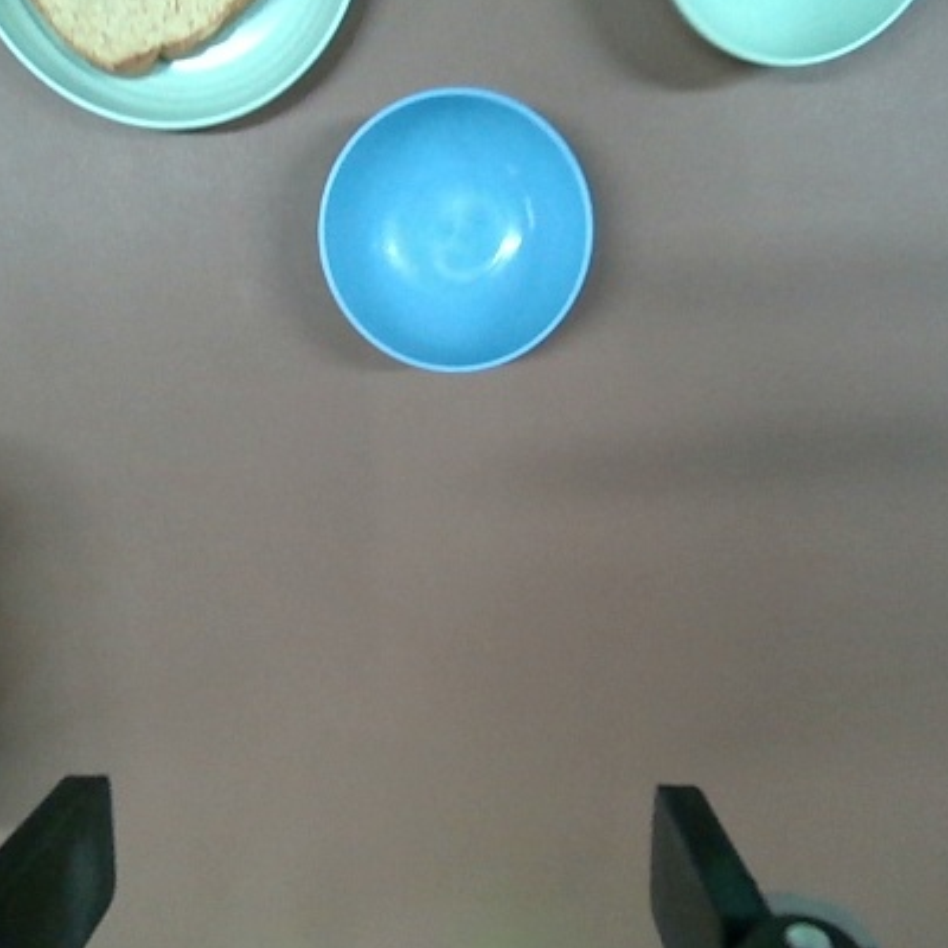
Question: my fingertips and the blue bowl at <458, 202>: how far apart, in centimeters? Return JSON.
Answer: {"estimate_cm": 39.3}

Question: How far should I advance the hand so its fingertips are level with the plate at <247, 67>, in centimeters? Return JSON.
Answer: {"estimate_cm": 33.0}

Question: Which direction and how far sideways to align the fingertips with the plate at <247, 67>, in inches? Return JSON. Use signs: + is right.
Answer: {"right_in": -3.6}

